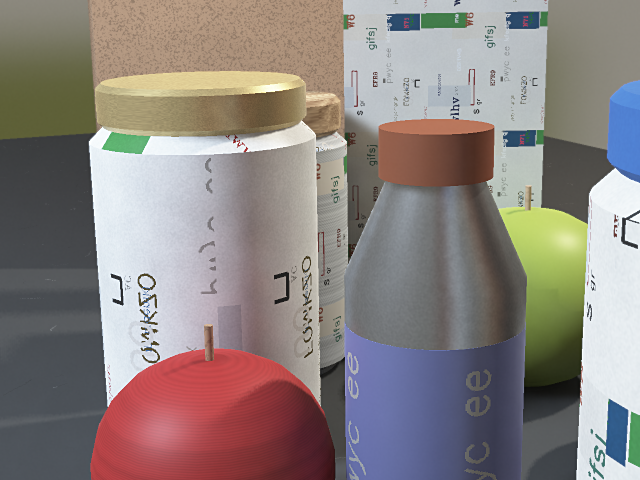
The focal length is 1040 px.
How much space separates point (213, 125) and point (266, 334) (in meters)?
0.072

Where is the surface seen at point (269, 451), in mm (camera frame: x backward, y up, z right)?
(-273, -55, -13)

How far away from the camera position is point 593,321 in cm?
19.2

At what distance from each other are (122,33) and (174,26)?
0.099 ft

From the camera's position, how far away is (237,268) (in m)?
0.339

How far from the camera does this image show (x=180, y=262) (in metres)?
0.337

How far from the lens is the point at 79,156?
105.5cm

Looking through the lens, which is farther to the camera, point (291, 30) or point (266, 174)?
point (291, 30)

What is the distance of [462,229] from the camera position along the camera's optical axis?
0.855 feet

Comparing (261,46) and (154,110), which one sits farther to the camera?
(261,46)

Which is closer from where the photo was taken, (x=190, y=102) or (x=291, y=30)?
(x=190, y=102)

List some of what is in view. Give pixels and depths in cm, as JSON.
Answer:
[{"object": "jar", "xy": [206, 220], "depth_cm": 33.3}]

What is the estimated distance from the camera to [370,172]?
47.7cm

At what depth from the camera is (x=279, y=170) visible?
34.1 centimetres

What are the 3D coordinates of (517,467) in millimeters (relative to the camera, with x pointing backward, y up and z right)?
(-282, -61, 53)

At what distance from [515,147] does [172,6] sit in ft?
0.786

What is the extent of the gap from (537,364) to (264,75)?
0.511ft

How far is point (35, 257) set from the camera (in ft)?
2.180
